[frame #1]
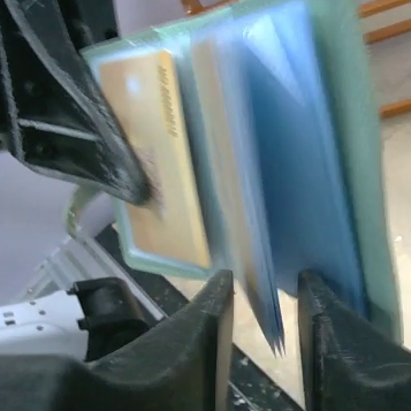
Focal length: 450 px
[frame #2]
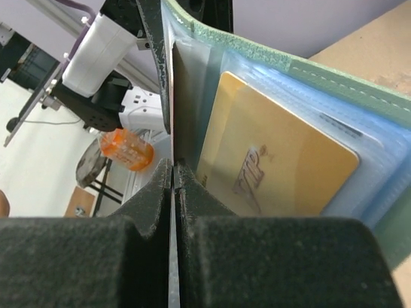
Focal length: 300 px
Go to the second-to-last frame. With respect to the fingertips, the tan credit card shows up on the left side of the frame.
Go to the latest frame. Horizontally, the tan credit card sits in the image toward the right.
